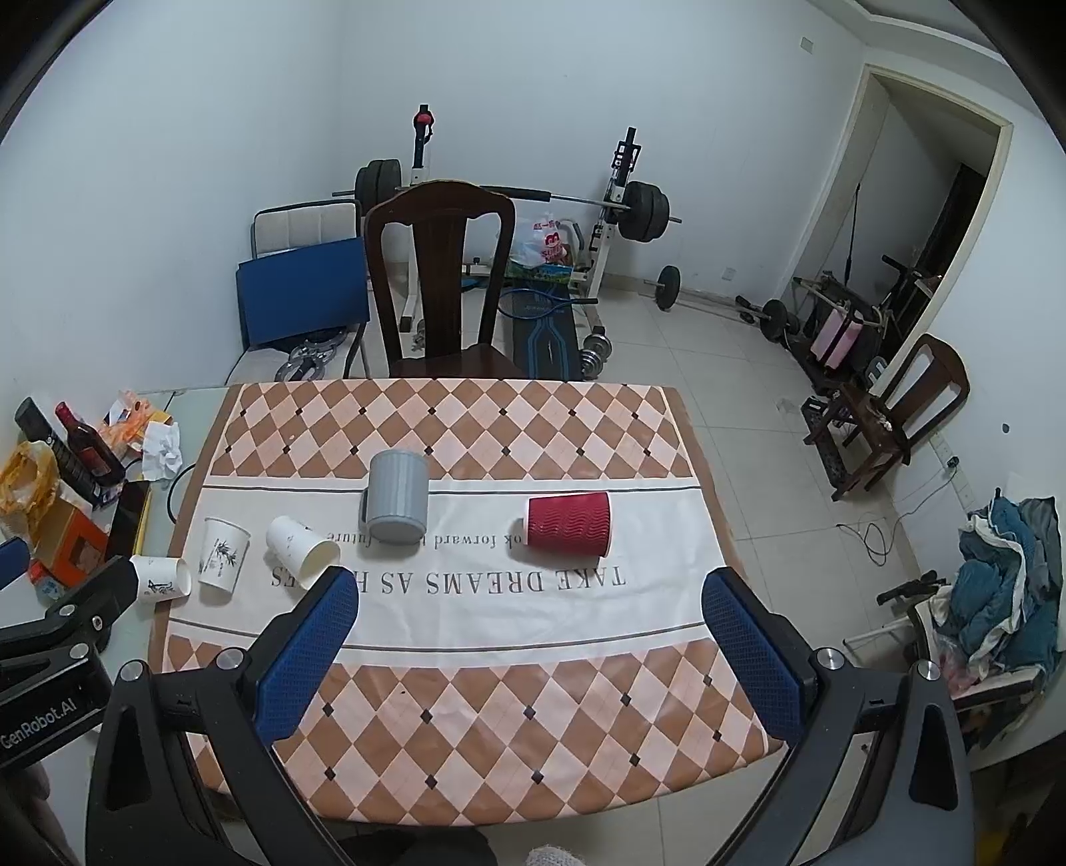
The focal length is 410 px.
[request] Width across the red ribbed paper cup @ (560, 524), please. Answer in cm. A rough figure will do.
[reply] It measures about 7 cm.
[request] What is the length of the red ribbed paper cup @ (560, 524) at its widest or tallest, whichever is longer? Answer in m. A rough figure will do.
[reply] 0.10 m or so.
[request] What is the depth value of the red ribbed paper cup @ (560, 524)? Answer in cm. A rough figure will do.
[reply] 50 cm, roughly.
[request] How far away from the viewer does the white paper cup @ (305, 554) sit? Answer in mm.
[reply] It's about 417 mm away.
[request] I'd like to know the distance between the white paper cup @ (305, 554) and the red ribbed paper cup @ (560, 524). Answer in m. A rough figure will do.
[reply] I'd say 0.31 m.
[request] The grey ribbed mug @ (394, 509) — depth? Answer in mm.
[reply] Depth: 464 mm.
